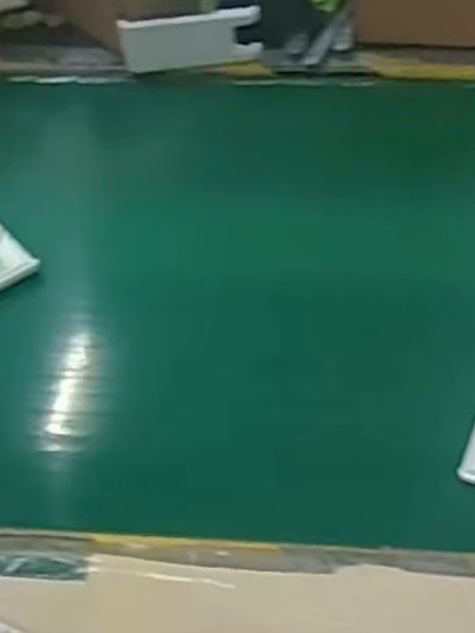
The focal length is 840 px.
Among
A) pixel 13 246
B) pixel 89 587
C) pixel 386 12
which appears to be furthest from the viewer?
pixel 386 12

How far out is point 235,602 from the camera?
1.168 feet

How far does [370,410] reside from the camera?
1.970ft

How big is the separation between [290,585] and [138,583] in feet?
0.219

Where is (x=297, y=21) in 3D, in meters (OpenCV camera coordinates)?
(0.050, -0.239, 0.703)

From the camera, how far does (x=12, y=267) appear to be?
0.534m

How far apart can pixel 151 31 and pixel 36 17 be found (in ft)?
0.450

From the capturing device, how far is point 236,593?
360 millimetres

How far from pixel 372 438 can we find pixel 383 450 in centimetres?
1.2

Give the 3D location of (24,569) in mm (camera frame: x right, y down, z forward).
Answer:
(-95, 114, 380)

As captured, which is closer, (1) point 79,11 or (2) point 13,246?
(2) point 13,246

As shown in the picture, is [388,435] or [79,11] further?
[79,11]

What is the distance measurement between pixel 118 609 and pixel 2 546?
0.228 feet

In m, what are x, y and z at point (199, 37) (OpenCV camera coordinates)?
(-0.028, -0.215, 0.674)

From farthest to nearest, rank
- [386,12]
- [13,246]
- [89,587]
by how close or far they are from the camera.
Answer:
[386,12] > [13,246] > [89,587]

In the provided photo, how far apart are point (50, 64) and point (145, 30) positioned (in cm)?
9.7

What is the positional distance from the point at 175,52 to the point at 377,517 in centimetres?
38.8

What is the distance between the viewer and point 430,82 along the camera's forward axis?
2.166 ft

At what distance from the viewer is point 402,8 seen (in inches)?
26.24

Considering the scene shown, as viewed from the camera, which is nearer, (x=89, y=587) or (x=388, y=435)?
(x=89, y=587)

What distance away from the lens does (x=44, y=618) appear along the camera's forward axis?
0.357 metres

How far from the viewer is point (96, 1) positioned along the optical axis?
67.4 cm

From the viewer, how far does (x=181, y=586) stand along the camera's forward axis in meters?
0.365
